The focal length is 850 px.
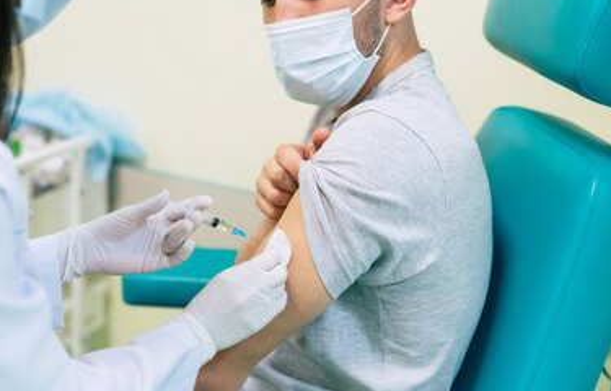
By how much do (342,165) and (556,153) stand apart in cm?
34

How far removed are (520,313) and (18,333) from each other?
2.33 ft

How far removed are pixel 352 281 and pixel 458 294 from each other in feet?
0.56

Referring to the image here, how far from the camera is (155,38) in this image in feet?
6.88

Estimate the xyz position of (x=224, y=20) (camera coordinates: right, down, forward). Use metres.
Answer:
(-0.19, -0.41, 2.00)

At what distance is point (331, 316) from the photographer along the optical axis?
1.23 meters

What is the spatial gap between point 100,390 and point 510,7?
825mm

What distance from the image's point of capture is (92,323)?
7.80 feet

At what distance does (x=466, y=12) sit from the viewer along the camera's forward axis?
1774 millimetres

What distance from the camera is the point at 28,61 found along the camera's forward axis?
7.46 feet

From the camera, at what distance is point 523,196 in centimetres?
128

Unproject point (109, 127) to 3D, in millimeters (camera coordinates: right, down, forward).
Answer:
(-506, -176, 2172)

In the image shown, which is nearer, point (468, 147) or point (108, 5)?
point (468, 147)

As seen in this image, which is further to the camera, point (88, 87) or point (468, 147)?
point (88, 87)

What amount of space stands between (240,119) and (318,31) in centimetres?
80

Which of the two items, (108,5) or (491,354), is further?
(108,5)

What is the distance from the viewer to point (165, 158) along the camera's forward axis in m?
2.18

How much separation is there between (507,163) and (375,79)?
243 mm

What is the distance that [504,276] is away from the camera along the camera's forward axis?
1270 millimetres

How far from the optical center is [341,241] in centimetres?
110

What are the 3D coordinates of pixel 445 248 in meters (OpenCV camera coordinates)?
(0.19, 0.07, 1.17)
